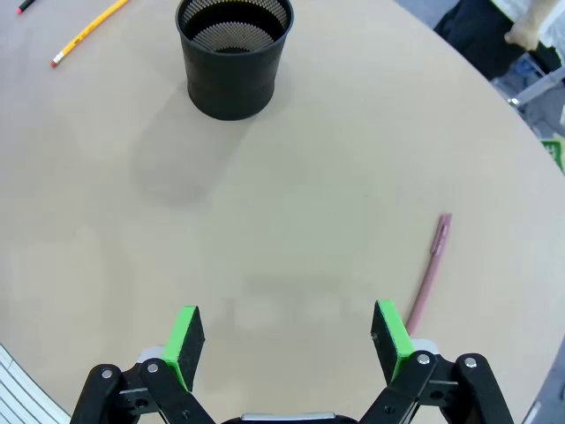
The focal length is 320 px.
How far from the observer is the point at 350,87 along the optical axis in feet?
0.990

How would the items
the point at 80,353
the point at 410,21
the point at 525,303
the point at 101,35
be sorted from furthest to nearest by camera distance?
the point at 410,21 → the point at 525,303 → the point at 101,35 → the point at 80,353

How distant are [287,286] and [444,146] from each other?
22.3cm

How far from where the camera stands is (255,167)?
274 mm

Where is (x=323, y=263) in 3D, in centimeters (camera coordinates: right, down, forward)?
(3.5, 3.7, 27.1)

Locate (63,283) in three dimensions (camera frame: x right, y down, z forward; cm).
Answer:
(-19.3, 5.6, 23.2)

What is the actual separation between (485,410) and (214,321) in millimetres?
218

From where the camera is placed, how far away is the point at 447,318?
0.282 meters

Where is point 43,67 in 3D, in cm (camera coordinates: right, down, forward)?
(-26.5, -16.9, 25.4)

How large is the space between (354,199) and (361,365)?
0.151 metres

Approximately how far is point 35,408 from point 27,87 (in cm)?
33.6

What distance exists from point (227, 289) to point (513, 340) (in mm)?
333

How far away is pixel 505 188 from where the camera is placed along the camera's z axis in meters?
0.318

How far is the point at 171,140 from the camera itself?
26.6 centimetres

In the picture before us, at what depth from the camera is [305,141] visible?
285 mm

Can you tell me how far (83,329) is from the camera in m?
0.229

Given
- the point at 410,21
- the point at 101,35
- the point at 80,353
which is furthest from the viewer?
the point at 410,21

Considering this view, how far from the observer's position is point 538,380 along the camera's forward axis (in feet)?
0.956

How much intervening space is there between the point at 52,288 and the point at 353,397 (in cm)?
28.9

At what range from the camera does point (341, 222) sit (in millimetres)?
279

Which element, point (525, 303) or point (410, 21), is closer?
point (525, 303)

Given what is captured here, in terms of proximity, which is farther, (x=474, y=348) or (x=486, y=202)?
(x=486, y=202)

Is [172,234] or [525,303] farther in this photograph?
[525,303]
